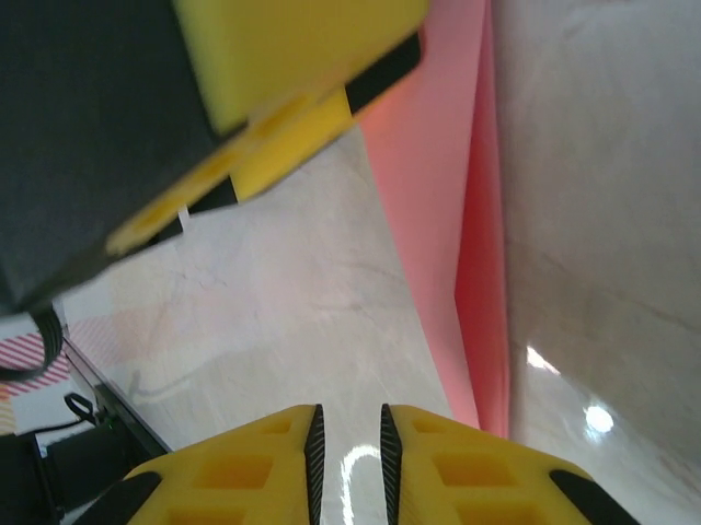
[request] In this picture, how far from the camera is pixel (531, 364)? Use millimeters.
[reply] 104 millimetres
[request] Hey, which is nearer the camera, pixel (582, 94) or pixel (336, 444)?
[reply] pixel (582, 94)
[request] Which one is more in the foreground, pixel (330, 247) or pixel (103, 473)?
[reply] pixel (330, 247)
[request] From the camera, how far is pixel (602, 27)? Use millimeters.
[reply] 81 millimetres
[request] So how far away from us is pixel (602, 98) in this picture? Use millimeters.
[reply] 83 millimetres
